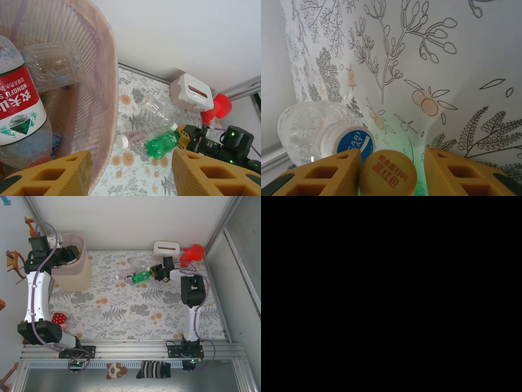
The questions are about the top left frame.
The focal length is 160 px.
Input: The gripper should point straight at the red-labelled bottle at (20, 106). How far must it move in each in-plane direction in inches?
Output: left 4.1 in, up 0.1 in
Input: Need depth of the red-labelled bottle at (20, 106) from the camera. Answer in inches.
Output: 5.8 in
